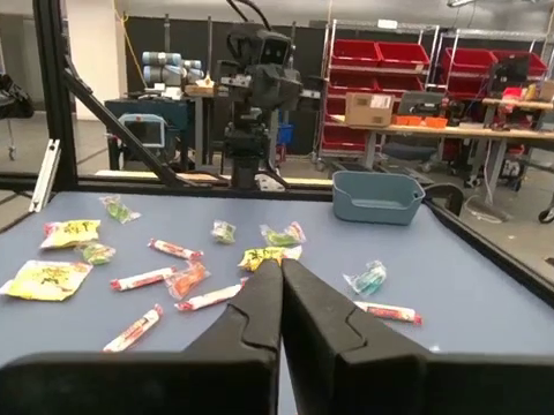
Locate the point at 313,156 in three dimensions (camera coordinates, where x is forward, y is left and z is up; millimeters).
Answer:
(4454, -416, 604)

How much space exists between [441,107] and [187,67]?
7.336 ft

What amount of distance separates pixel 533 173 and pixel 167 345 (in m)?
5.291

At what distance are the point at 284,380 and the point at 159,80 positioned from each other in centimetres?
273.8

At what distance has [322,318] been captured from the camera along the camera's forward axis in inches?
2.81

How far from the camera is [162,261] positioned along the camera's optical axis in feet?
1.572

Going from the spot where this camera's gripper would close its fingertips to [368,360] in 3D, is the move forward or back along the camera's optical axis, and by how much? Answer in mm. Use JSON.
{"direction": "back", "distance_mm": 54}

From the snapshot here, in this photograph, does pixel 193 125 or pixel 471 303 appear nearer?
pixel 471 303

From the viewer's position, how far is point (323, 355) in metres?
0.067

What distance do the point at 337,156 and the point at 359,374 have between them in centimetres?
417.0

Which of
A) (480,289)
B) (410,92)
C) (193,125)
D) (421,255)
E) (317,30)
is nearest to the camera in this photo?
(480,289)

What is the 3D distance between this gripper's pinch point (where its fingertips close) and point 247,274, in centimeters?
36.5

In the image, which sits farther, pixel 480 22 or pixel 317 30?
pixel 480 22

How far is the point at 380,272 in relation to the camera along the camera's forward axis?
48.8 cm

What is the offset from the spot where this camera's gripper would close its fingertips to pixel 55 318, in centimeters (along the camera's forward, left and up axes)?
(24.2, 22.1, -9.1)

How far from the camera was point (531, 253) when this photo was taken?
2.772m

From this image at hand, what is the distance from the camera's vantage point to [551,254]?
277.7 centimetres

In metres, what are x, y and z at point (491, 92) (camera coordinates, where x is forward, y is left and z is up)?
(4.027, -2.197, 1.186)

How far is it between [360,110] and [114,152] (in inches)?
75.05

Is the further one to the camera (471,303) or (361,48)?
(361,48)

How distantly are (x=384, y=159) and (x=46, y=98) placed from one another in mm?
3507

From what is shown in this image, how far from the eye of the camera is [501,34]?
4.572 m

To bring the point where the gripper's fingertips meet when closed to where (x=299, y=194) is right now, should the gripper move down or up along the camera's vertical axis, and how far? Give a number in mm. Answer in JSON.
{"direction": "up", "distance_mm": 46}

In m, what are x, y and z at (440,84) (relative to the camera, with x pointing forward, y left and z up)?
(4.470, -1.874, 1.421)

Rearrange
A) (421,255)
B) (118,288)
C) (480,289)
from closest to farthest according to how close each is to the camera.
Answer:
(118,288), (480,289), (421,255)

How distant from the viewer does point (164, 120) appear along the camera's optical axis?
2.499m

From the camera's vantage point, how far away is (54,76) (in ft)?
2.093
